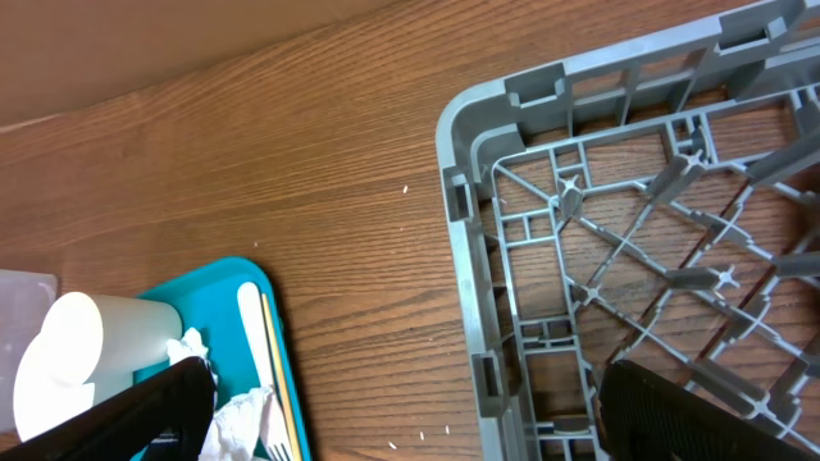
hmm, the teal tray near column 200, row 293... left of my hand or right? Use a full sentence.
In the photo, the teal tray is found to the left of the gripper.

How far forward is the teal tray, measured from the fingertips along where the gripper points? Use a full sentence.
The forward offset of the teal tray from the gripper's fingertips along the tool axis is 26.2 centimetres.

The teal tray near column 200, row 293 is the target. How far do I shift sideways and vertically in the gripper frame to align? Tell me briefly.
It's 19.9 centimetres left and 15.1 centimetres down.

